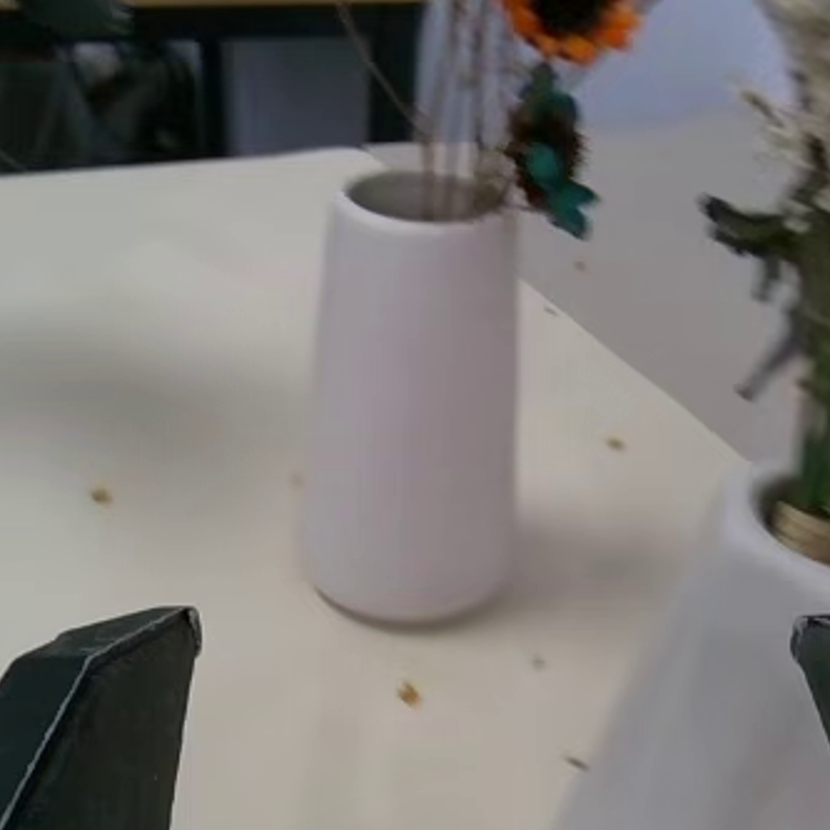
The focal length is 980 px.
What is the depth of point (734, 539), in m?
0.173
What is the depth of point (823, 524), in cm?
17.5
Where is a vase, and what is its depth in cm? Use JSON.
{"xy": [410, 504], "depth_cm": 31.6}
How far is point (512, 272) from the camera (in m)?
0.302
